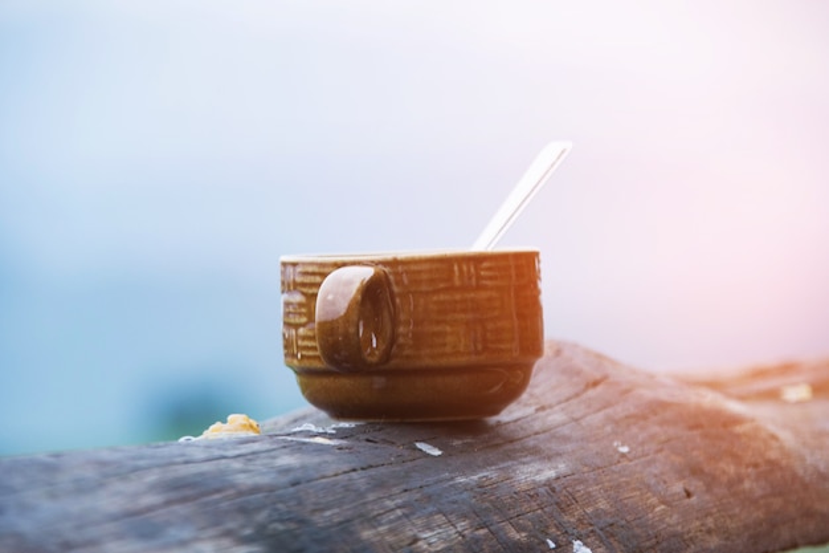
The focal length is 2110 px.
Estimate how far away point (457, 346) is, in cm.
67.6
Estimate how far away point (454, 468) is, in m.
0.645
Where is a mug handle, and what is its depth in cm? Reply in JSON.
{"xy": [355, 318], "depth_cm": 65.5}
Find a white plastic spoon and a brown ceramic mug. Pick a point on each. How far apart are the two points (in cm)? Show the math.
White plastic spoon: at (522, 194), depth ≈ 71.8 cm
Brown ceramic mug: at (413, 332), depth ≈ 67.3 cm
Offset in the image plane ≈ 5.9 cm
Depth offset = 71.8 - 67.3 = 4.5 cm
Distance = sqrt(offset in the image plane^2 + depth offset^2) = sqrt(5.9^2 + 4.5^2) = 7.4 cm
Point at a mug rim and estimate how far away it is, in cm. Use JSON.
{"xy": [409, 255], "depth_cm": 67.5}
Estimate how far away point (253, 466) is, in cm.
58.4
